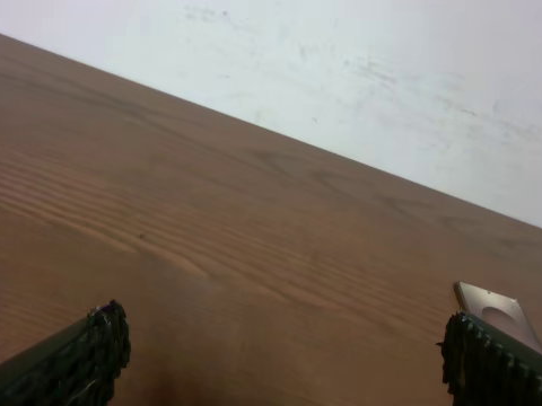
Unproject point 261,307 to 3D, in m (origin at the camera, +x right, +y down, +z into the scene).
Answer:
(-0.008, 0.087, 0.305)

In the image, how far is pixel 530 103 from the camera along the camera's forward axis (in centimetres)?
52.9

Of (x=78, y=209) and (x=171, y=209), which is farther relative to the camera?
(x=171, y=209)

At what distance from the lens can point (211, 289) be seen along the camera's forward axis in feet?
1.001

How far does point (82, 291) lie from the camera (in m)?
0.269

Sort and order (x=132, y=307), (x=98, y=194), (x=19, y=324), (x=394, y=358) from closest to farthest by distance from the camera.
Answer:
(x=19, y=324) < (x=132, y=307) < (x=394, y=358) < (x=98, y=194)

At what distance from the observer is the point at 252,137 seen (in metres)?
0.556

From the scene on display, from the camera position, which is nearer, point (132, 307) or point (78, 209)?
point (132, 307)

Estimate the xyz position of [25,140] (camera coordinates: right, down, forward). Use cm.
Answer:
(-25.3, -6.5, 38.6)

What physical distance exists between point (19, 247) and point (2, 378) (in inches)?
10.28

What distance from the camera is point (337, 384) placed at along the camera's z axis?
268 millimetres

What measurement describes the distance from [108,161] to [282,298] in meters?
0.238

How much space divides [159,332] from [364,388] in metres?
0.156

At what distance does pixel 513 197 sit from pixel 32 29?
809 millimetres

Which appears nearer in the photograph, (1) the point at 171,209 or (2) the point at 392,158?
(1) the point at 171,209

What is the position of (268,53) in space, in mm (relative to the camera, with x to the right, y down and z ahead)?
(-4, -214, 525)

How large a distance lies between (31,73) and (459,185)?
26.38 inches

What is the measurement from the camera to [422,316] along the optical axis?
1.158 ft

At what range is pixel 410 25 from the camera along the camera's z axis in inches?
19.19

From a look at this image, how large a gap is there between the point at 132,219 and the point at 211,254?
0.261 ft

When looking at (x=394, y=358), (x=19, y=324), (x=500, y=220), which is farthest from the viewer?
(x=500, y=220)

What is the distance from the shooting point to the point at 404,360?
0.995 feet

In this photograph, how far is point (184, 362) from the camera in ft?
0.816
